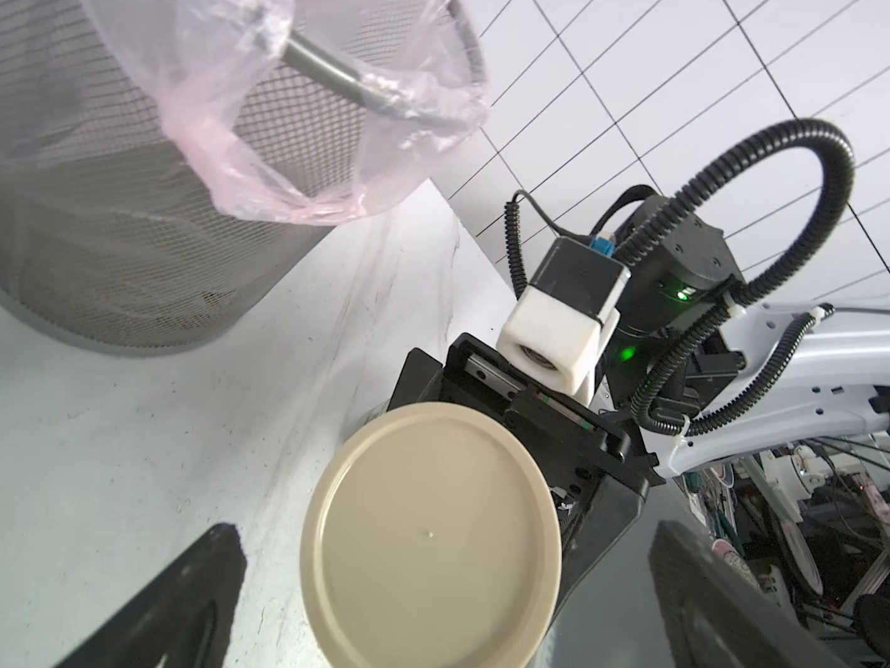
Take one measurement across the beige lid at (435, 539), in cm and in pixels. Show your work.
Physical size ≈ 7.9 cm
Opposite edges: (301, 539), (560, 539)
Apparent size = 560 − 301 = 259 px
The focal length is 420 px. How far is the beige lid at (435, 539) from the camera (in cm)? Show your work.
Distance from the camera = focal length × physical size / apparent size = 420 × 7.9 / 259 = 12.8 cm
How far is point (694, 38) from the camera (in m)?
0.536
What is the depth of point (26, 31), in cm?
13.8
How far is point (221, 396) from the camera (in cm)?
32.7
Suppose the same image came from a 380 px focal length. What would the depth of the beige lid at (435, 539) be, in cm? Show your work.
Distance from the camera = focal length × physical size / apparent size = 380 × 7.9 / 259 = 11.6 cm
